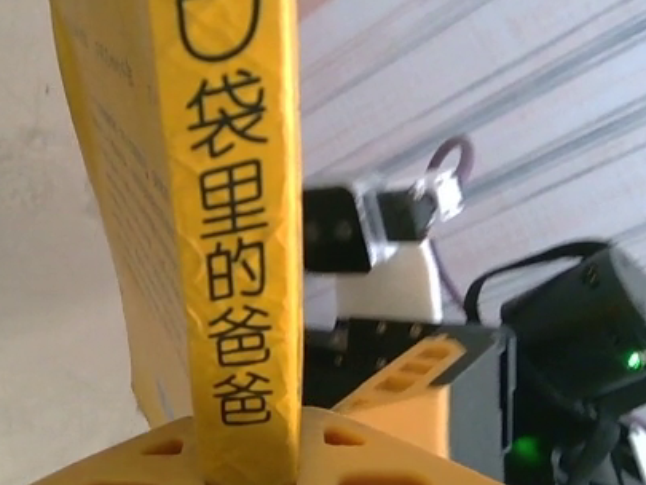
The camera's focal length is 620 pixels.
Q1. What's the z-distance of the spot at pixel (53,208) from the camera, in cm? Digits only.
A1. 52.0

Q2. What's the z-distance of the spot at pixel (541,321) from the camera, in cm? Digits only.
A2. 30.3

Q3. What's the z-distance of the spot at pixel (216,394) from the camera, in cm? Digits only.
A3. 6.7

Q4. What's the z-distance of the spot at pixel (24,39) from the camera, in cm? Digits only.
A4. 57.4

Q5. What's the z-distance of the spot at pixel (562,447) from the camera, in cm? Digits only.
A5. 32.7

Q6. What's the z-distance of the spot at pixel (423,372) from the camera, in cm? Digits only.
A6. 20.4

